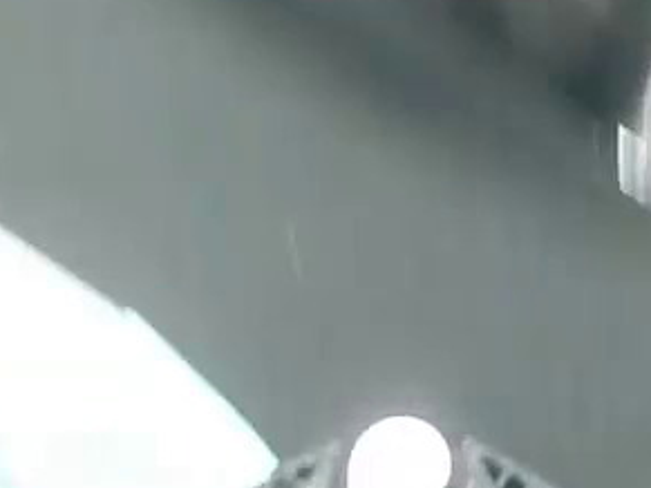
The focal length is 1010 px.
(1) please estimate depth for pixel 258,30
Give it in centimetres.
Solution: Around 58.2cm.
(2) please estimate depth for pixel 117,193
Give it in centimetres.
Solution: Around 49.0cm.
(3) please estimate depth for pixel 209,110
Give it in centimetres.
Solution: Around 53.5cm.
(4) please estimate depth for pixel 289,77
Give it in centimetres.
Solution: Around 56.1cm.
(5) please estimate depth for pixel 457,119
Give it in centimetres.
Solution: Around 55.9cm.
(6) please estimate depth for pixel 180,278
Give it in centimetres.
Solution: Around 46.3cm.
